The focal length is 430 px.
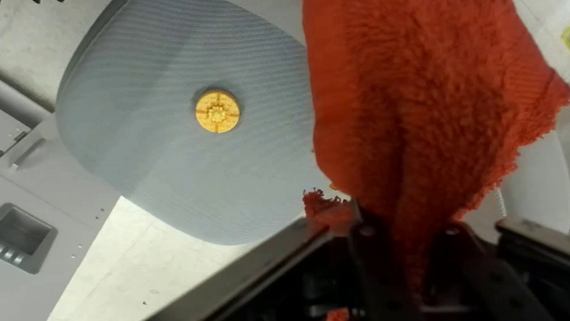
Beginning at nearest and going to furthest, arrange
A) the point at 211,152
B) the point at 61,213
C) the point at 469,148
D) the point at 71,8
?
the point at 469,148 → the point at 211,152 → the point at 61,213 → the point at 71,8

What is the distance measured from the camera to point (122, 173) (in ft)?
2.622

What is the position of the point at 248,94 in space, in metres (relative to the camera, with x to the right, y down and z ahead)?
(-0.060, -0.108, 0.708)

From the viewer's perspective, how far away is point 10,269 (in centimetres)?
78.7

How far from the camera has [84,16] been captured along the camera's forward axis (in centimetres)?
105.6

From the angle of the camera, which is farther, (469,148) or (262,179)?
(262,179)

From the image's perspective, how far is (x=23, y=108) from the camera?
110.6 cm

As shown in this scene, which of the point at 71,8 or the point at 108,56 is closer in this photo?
the point at 108,56

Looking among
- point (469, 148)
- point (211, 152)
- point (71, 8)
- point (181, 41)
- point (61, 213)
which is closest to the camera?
point (469, 148)

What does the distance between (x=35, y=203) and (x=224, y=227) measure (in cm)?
40.1

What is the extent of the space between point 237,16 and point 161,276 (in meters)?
1.101

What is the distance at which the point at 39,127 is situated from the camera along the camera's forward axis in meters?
1.059

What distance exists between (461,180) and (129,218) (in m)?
1.364

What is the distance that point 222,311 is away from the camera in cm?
9.1

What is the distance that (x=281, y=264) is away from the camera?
10.8 centimetres

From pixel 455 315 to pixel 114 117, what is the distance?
73.1cm

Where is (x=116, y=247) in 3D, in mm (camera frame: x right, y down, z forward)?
(-546, 285, 1426)

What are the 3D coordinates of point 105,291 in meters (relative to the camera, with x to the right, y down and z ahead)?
(-0.624, 0.460, 1.527)

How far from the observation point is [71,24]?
1064 mm

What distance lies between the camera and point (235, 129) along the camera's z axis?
0.735 meters

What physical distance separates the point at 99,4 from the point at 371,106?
3.502 ft

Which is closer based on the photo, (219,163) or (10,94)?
(219,163)

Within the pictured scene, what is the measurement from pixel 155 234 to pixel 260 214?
27.69 inches
